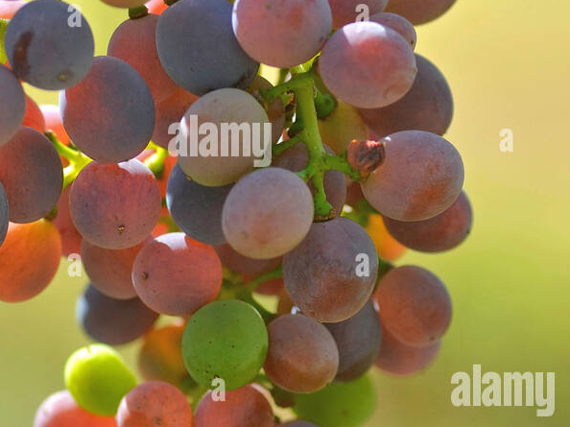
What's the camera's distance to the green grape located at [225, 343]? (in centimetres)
~27.4 cm
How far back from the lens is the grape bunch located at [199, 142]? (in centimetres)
~26.0 cm
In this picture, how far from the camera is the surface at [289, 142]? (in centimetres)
~27.2 cm
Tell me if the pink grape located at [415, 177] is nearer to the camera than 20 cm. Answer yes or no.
no
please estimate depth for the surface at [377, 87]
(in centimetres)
~25.9 cm
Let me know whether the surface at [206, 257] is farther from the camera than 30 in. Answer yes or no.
no
